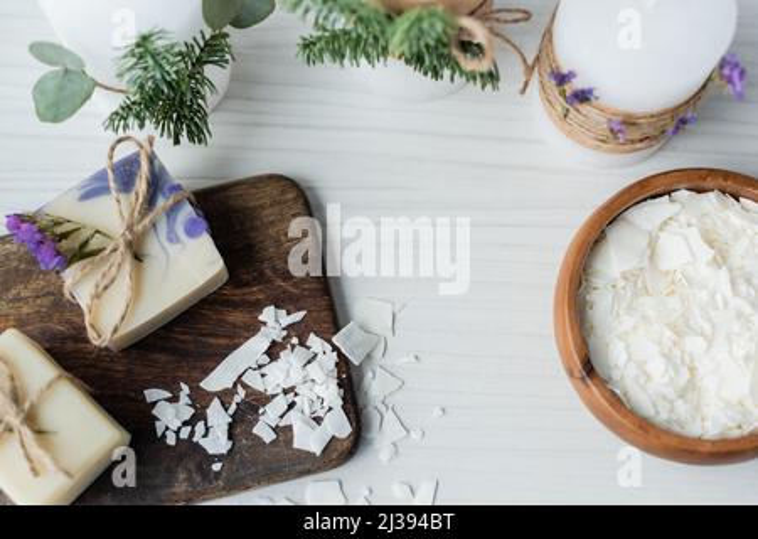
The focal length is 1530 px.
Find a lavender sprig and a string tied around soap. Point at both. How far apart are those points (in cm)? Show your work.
Lavender sprig: at (56, 240), depth ≈ 69.2 cm
String tied around soap: at (120, 245), depth ≈ 69.0 cm
Gap in the image plane ≈ 2.9 cm
Depth gap = 69.2 − 69.0 = 0.2 cm
Straight-line distance = √(gap in the image plane² + depth gap²) = √(2.9² + 0.2²) = 2.9 cm
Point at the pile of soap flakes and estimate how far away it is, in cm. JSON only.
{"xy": [304, 396], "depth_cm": 70.8}
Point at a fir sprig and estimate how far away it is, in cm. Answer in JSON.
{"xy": [170, 85], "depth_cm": 69.3}
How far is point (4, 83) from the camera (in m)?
0.75
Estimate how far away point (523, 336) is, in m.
0.73
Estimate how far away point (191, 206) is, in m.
0.71
